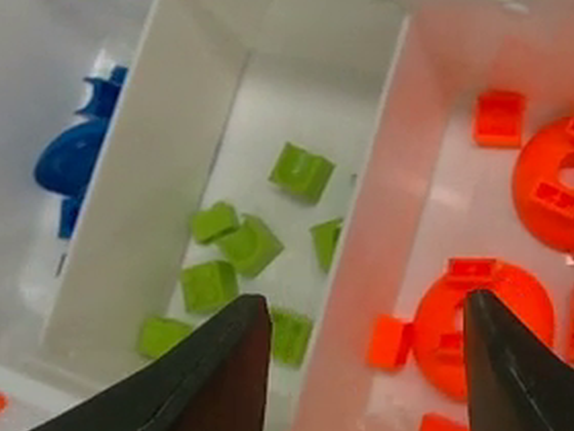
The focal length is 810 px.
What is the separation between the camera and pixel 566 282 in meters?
0.255

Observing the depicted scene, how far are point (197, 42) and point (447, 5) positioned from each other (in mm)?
102

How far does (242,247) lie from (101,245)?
51 mm

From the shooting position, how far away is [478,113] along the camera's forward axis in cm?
27.2

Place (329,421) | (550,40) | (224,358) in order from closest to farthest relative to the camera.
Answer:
1. (224,358)
2. (550,40)
3. (329,421)

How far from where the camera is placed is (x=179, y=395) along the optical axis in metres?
0.098

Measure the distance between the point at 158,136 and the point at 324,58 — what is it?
2.54 inches

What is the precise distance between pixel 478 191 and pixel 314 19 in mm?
80

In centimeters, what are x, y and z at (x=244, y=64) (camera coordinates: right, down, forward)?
(-1.6, -5.8, 31.7)

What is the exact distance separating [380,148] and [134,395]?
0.142 m

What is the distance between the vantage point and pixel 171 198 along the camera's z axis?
0.974ft

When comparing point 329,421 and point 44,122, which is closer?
point 329,421

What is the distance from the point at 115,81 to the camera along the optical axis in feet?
1.112

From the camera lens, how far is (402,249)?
268 mm

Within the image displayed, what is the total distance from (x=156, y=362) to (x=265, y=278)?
18.9 cm

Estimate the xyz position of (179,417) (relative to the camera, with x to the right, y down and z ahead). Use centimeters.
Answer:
(-1.1, 2.2, 9.1)

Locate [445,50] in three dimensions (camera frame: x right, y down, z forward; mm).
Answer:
(49, -51, 246)

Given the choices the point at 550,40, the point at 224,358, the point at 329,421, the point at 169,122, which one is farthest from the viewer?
the point at 169,122

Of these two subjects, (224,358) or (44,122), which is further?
(44,122)

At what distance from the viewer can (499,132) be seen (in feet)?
0.881

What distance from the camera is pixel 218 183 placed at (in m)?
0.315

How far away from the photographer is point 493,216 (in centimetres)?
27.0

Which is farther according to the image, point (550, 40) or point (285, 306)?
point (285, 306)
